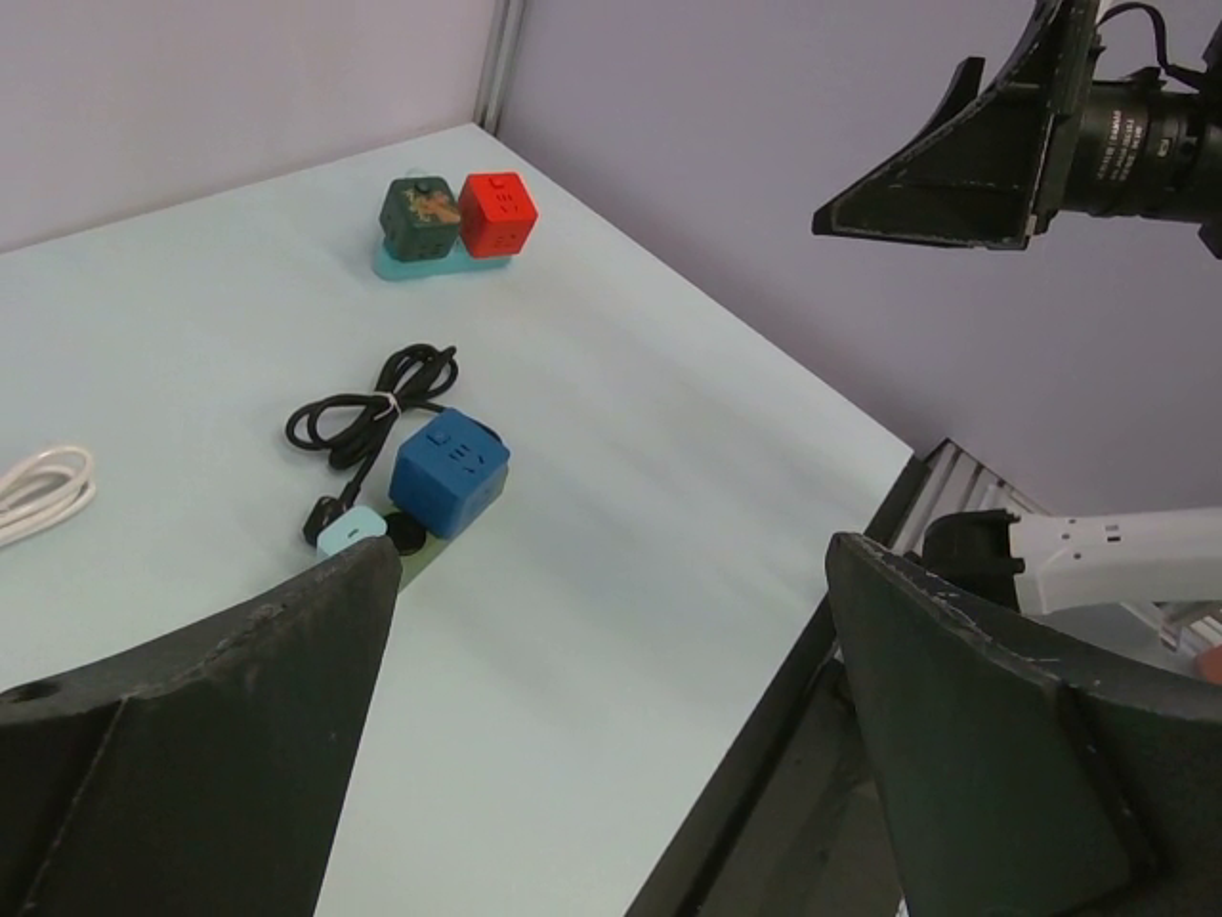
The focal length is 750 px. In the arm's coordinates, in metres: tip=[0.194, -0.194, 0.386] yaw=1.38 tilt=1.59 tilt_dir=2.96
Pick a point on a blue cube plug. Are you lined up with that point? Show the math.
Blue cube plug: pixel (451, 469)
Spot straight below the gripper: (407, 910)
Gap right in the image ≈ -0.024 m, ignoring height (the point only appears right of the landing spot because of the viewpoint)
Gap up in the image ≈ 0.250 m
Image right, in the arm's axes = (cos(yaw), sin(yaw)) = (cos(1.38), sin(1.38)) = (0.190, 0.982)
Image up, in the arm's axes = (-sin(yaw), cos(yaw)) = (-0.982, 0.190)
Move = gap right * image right + gap up * image up = -0.024 * (0.190, 0.982) + 0.250 * (-0.982, 0.190) = (-0.250, 0.024) m
Target = tip + move = (0.194, -0.194) + (-0.250, 0.024) = (-0.056, -0.170) m
Distance to move = sqrt((-0.250)^2 + 0.024^2) = 0.251 m
Lined up (within 0.02 m)? 0.251 >= 0.02, so no
